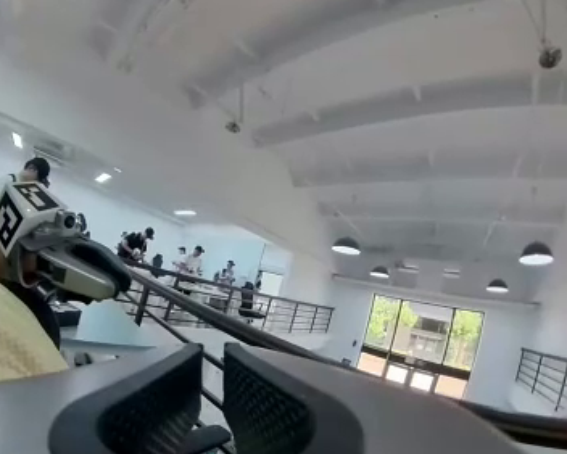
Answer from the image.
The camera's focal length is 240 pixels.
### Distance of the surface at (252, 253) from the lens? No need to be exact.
604 centimetres

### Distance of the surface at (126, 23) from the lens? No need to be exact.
186 centimetres

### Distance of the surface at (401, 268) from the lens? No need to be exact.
666 centimetres

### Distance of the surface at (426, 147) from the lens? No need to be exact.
375 centimetres

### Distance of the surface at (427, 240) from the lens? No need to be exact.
606 centimetres

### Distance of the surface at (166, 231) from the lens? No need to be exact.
532 centimetres

